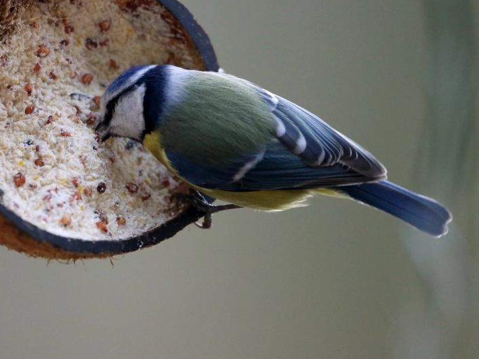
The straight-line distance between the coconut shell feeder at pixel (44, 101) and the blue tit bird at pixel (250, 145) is 7cm.
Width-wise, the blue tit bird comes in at 5cm.
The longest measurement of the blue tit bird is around 13cm.
